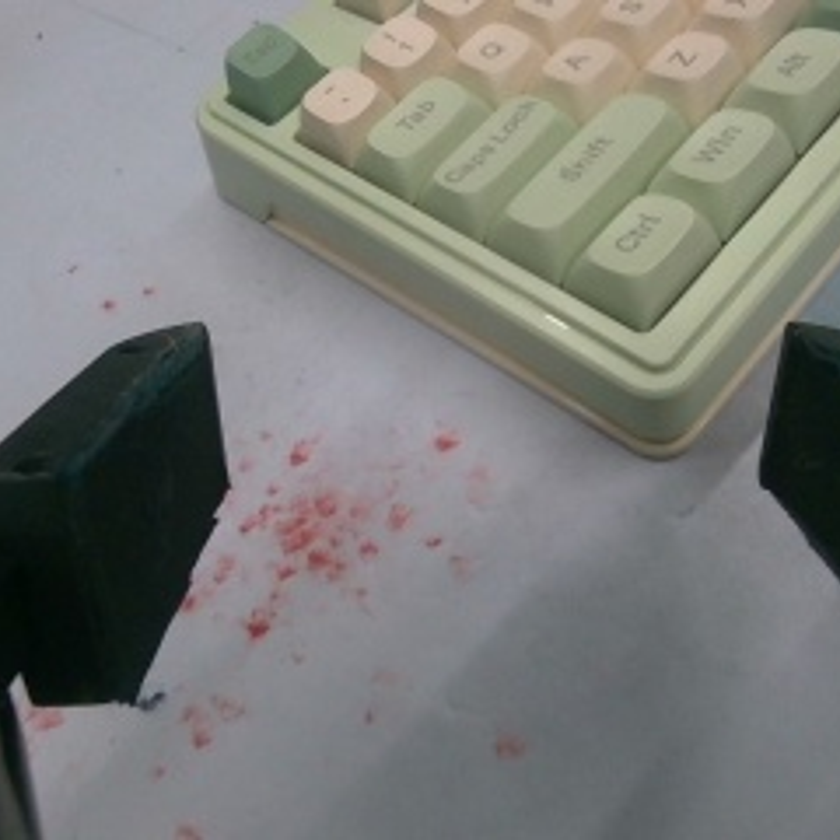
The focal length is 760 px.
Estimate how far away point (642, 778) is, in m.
0.114
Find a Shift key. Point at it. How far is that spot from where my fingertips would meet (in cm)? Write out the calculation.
Where the fingertips would meet: at (489, 387), depth ~ 10.8 cm
Shift key: at (600, 166), depth ~ 13.7 cm
Ahead = object depth - fingertip depth = 13.7 - 10.8 = 2.9 cm
Right of the fingertips ~ 2.1 cm
Down from the fingertips ~ -4.1 cm
Distance = sqrt(ahead**2 + right**2 + down**2) = sqrt(2.9**2 + 2.1**2 + (-4.1)**2) = 5.4 cm
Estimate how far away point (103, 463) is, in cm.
7.5
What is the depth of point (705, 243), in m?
0.130
